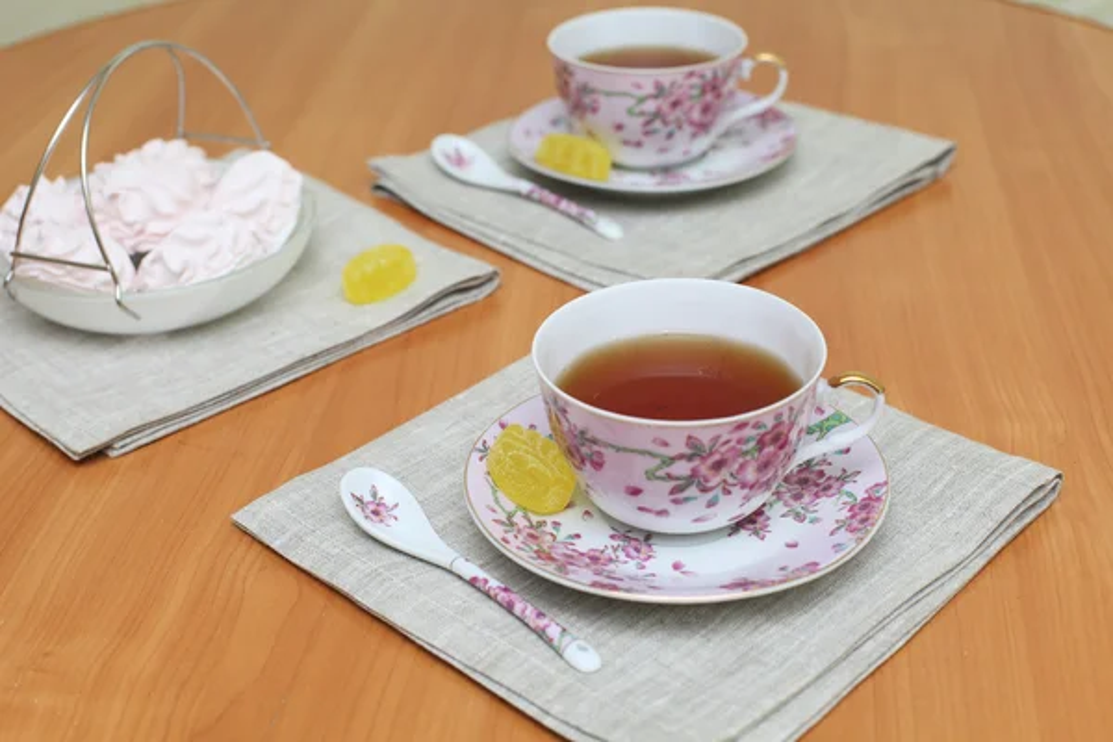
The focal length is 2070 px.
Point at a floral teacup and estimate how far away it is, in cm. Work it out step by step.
Position in the image: (689, 449)
Endpoints: (544, 390), (870, 427)
Size in pixels = sqrt((870 - 544)**2 + (427 - 390)**2) = 328 px
Physical size ~ 11.0 cm
Distance from the camera = focal length * physical size / size in pixels = 2070 * 11.0 / 328 = 69.4 cm
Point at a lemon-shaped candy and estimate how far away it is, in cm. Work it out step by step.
Position in the image: (531, 470)
Endpoints: (499, 434), (564, 507)
Size in pixels = sqrt((564 - 499)**2 + (507 - 434)**2) = 98 px
Physical size ~ 3.4 cm
Distance from the camera = focal length * physical size / size in pixels = 2070 * 3.4 / 98 = 71.8 cm
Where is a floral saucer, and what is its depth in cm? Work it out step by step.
Position in the image: (698, 559)
Endpoints: (483, 533), (883, 518)
Size in pixels = sqrt((883 - 483)**2 + (533 - 518)**2) = 400 px
Physical size ~ 13.6 cm
Distance from the camera = focal length * physical size / size in pixels = 2070 * 13.6 / 400 = 70.4 cm
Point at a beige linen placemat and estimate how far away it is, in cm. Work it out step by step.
Position in the image: (692, 221)
Endpoints: (381, 188), (948, 166)
Size in pixels = sqrt((948 - 381)**2 + (188 - 166)**2) = 567 px
Physical size ~ 26.8 cm
Distance from the camera = focal length * physical size / size in pixels = 2070 * 26.8 / 567 = 97.8 cm
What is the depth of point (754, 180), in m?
1.006
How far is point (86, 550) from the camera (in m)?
0.748
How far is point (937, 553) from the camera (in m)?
0.707
